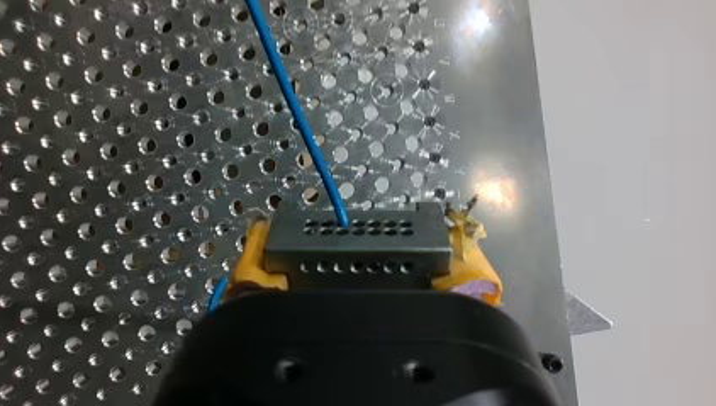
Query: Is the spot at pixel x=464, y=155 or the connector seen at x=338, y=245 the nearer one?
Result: connector seen at x=338, y=245
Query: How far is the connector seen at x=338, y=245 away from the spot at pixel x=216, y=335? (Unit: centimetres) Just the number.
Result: 4.3
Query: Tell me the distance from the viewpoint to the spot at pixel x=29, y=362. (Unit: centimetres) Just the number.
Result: 27.5
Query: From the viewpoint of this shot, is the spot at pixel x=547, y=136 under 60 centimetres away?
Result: yes
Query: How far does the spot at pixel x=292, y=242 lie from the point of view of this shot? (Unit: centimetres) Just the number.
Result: 11.9
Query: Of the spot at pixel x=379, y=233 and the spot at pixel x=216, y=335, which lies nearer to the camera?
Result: spot at pixel x=216, y=335
